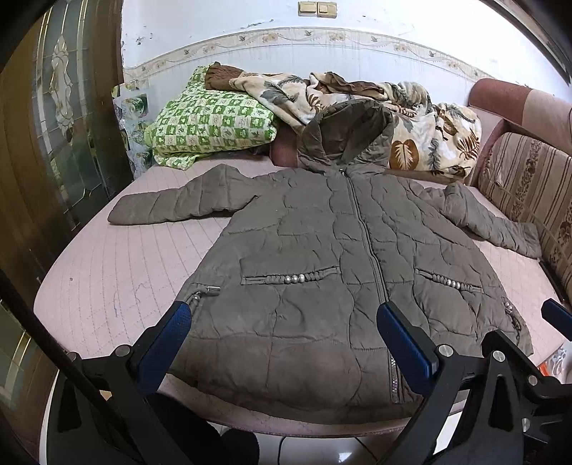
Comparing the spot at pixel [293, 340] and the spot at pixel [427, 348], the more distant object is the spot at pixel [293, 340].
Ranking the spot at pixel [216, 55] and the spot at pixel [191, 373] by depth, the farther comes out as the spot at pixel [216, 55].
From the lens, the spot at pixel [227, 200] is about 445 millimeters away.
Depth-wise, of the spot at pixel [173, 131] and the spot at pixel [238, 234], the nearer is the spot at pixel [238, 234].
